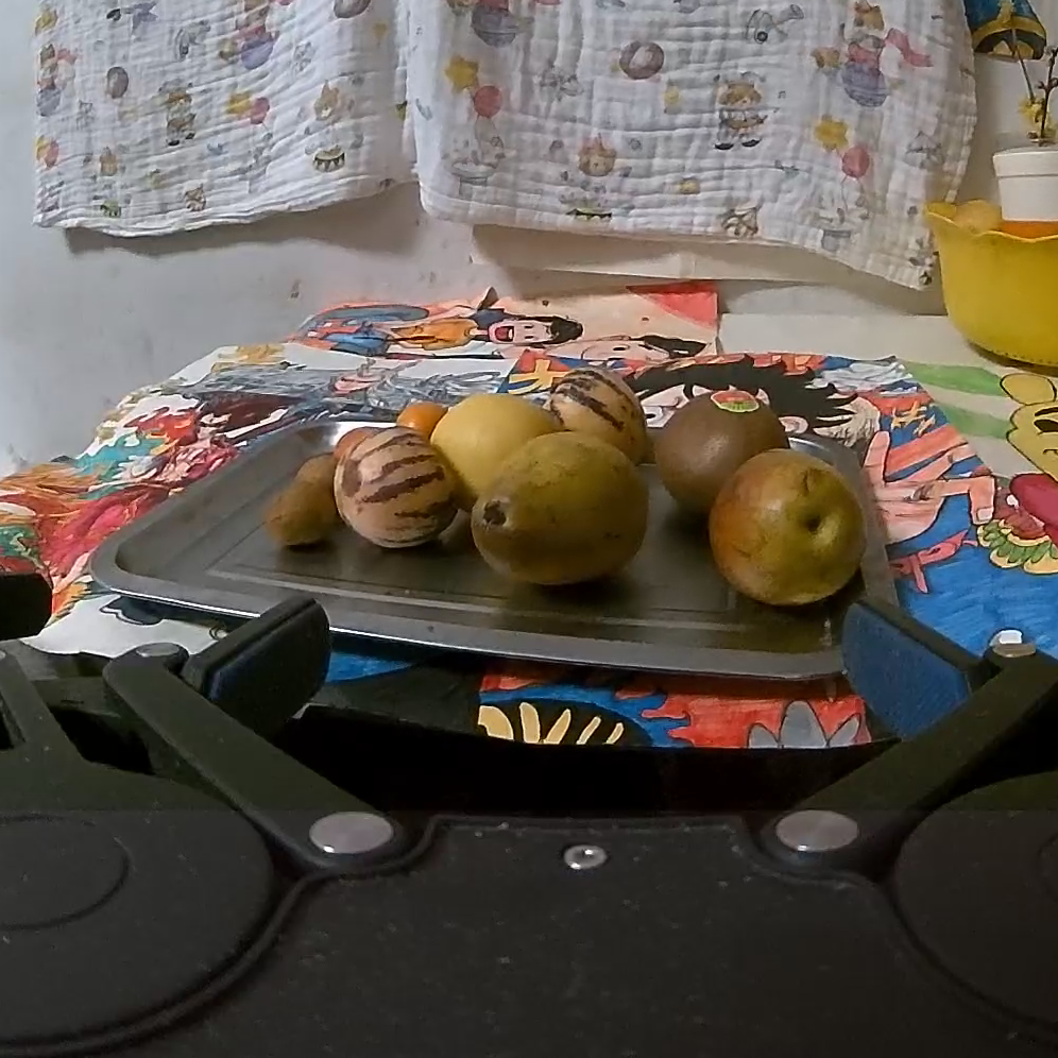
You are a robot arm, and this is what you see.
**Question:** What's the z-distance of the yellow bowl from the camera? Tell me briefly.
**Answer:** Approximately 0.444 metres.

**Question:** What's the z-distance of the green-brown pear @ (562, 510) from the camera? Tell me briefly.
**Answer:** Approximately 0.255 metres.

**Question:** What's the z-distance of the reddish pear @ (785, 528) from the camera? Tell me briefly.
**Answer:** Approximately 0.233 metres.

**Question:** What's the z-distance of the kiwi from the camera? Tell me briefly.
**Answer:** Approximately 0.311 metres.

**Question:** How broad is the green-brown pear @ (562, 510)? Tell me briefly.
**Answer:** Just about 0.061 metres.

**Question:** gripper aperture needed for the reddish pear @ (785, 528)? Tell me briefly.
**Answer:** I'd put it at 0.051 metres.

